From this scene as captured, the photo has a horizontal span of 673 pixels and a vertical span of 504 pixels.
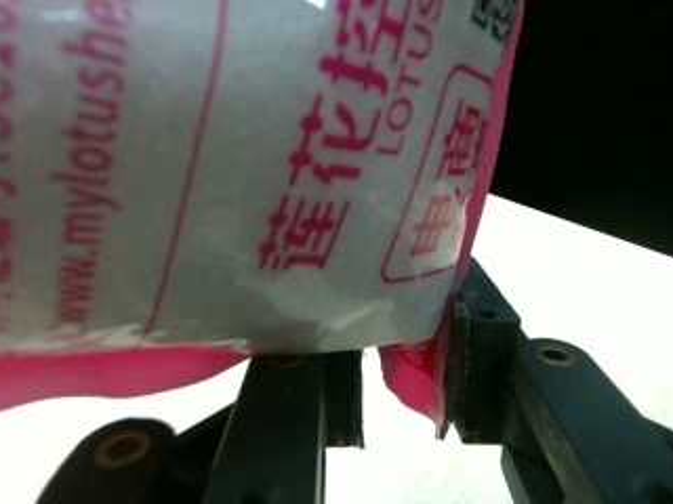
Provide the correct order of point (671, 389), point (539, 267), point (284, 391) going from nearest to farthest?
point (284, 391) < point (671, 389) < point (539, 267)

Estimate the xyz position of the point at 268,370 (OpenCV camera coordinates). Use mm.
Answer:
(-10, 18, 68)

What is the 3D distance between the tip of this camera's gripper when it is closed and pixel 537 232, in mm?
219

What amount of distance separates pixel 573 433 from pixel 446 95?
45mm

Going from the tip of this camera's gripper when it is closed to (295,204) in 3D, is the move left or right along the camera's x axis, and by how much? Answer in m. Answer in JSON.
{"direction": "left", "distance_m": 0.019}

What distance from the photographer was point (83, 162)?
0.139ft

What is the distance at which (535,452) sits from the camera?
6.8cm

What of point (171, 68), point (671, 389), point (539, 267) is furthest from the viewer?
point (539, 267)

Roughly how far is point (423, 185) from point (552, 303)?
0.199 metres

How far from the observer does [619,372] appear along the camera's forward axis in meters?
0.190

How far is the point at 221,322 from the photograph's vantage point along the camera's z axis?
5.9 cm

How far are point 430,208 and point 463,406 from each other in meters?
0.037

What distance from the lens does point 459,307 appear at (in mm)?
78

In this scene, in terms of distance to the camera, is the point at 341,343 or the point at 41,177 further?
the point at 341,343

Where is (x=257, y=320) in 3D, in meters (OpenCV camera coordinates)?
(-0.010, 0.009, 0.061)

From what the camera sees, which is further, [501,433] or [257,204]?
[501,433]

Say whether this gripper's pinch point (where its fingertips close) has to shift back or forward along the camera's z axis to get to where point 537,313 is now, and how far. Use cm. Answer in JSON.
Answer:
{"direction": "forward", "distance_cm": 11.0}

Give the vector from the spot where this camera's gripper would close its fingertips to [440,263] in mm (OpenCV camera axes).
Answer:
(2, -6, -42)

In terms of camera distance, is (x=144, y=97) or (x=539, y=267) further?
(x=539, y=267)

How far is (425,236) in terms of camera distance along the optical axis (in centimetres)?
6.6

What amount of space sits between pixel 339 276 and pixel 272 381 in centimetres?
1.9

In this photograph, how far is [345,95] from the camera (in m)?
0.049

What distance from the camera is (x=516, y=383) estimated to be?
71 millimetres

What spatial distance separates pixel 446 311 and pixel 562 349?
0.020 metres

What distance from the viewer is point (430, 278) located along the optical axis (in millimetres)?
72

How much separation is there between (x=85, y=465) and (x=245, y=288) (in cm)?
2.8

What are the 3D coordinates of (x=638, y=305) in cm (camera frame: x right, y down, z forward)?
(15.8, 2.8, 23.1)
